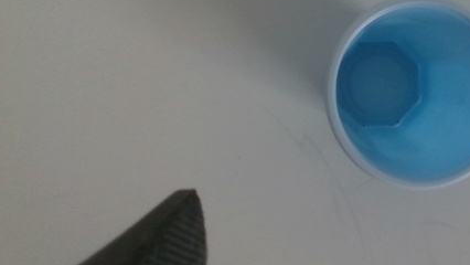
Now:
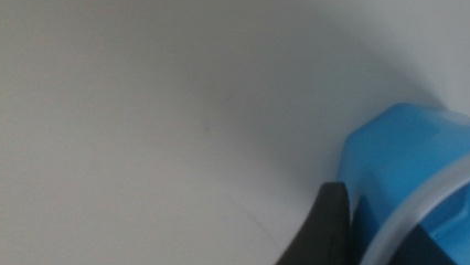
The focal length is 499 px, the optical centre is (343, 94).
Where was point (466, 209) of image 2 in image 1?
[401, 121]
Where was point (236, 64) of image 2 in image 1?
[258, 35]
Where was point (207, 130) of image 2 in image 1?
[244, 73]
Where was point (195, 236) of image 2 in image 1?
[238, 137]
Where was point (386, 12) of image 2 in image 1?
[342, 3]
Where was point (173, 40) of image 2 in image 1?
[224, 22]
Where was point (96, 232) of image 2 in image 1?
[183, 133]
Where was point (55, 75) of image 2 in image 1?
[162, 43]
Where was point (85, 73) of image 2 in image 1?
[177, 42]
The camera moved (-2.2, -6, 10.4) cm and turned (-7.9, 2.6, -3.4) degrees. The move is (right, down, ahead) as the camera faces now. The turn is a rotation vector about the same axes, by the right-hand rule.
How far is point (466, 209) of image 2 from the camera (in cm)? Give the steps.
Same point in image 1: (401, 121)
Lens distortion: small
With the camera's turn undone = (401, 121) rotated by (7.9, -2.6, 3.4) degrees = (379, 55)
Disparity in y = 55 - 209 = -154 px
Pixels from centre = 55 - 94 = -39 px
Depth = (focal length * move down - pixels from centre * move ahead) / disparity = (499 * (-6) - (-39) * 10.4) / (-154) = (-2994 - (-405.6)) / (-154) = -2588.4 / (-154) = 16.8 cm
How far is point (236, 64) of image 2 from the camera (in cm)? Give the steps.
Same point in image 1: (258, 35)
Lens distortion: small
With the camera's turn undone = (258, 35) rotated by (7.9, -2.6, 3.4) degrees = (238, -43)
Disparity in y = -43 - 64 = -107 px
Pixels from centre = -43 - 94 = -137 px
Depth = (focal length * move down - pixels from centre * move ahead) / disparity = (499 * (-6) - (-137) * 10.4) / (-107) = (-2994 - (-1424.8)) / (-107) = -1569.2 / (-107) = 14.7 cm
